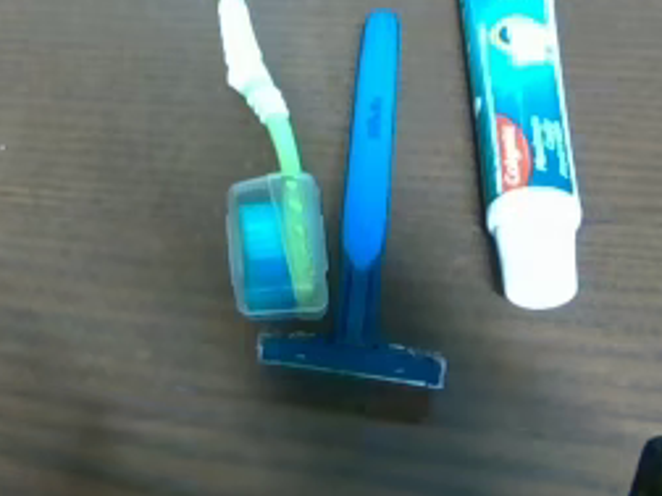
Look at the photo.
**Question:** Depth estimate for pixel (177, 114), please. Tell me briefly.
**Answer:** Pixel (177, 114) is at a depth of 24.1 centimetres.

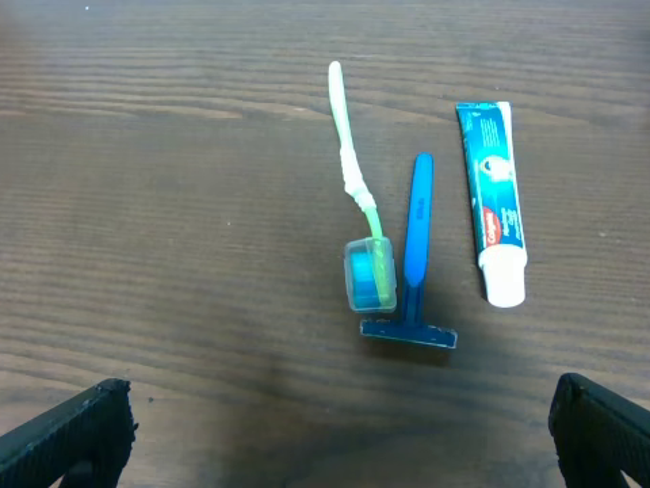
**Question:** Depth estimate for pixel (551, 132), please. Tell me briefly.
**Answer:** Pixel (551, 132) is at a depth of 26.6 centimetres.

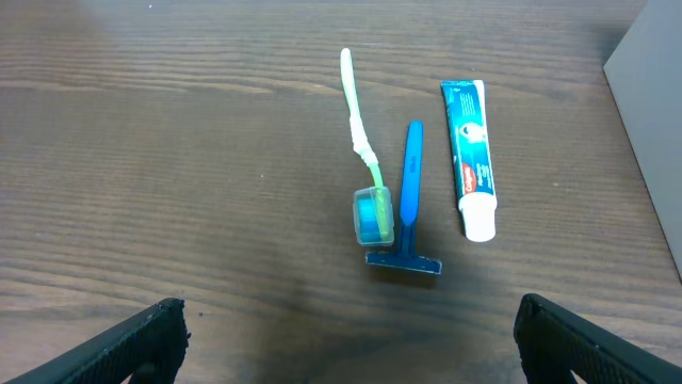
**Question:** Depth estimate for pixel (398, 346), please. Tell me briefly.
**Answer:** Pixel (398, 346) is at a depth of 17.9 centimetres.

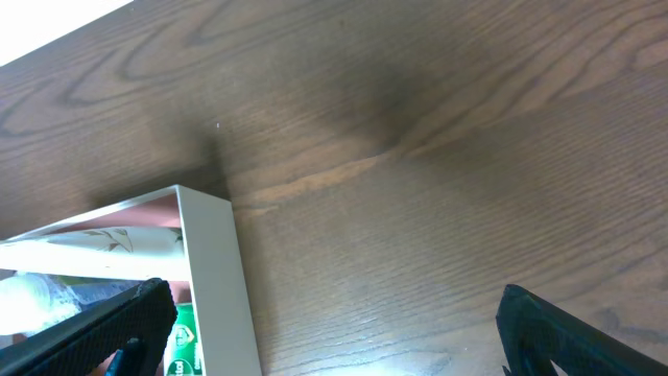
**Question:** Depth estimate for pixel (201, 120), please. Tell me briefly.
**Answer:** Pixel (201, 120) is at a depth of 40.0 centimetres.

